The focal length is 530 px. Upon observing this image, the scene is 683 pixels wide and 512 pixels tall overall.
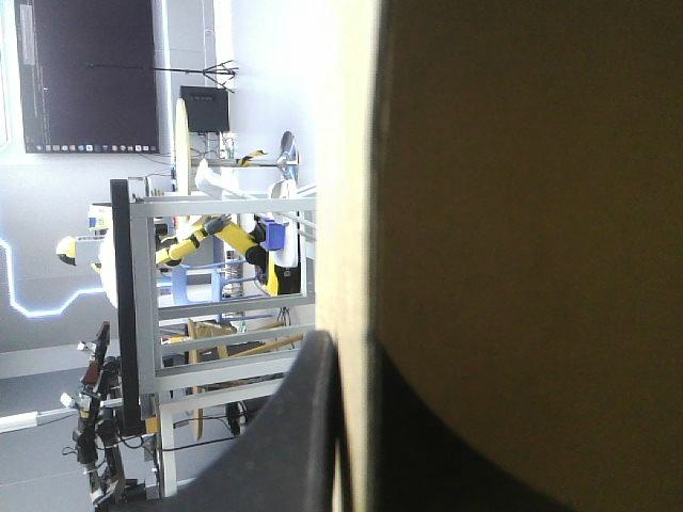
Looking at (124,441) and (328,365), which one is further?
(124,441)

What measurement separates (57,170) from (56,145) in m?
0.269

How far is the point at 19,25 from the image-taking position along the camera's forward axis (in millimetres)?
4821

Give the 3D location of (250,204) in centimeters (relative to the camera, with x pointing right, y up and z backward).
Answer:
(-33.0, 9.7, -198.8)

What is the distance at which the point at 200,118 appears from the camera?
17.525 ft

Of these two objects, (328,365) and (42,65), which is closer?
(328,365)

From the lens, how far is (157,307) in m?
1.845

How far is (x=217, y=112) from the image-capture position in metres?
5.397

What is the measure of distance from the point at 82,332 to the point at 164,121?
2233 millimetres

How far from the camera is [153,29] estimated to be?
5254 millimetres

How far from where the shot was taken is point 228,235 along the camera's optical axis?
3.635 m

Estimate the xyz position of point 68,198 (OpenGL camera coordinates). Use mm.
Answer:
(-2561, 295, -5073)

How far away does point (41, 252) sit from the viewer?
4942 millimetres

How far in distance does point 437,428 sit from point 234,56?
5.404 metres

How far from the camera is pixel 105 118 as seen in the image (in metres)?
5.227

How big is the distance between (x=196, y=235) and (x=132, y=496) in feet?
5.662

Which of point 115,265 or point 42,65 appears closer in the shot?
point 115,265
